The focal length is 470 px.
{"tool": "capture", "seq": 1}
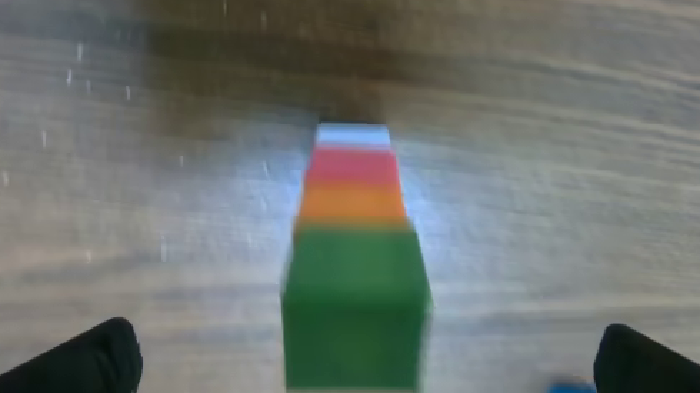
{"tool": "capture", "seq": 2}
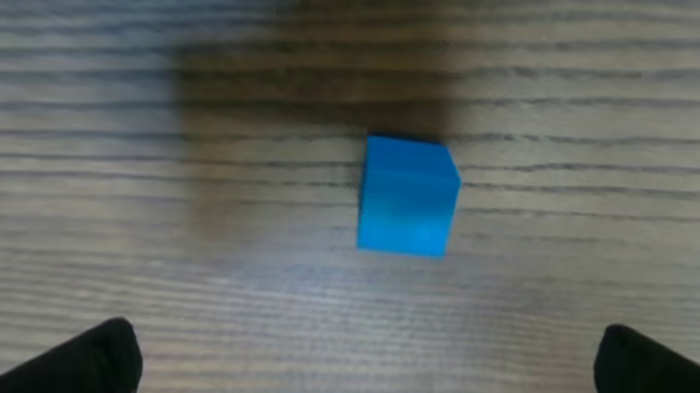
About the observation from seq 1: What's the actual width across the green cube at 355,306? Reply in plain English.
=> Around 25 mm, I'd say.
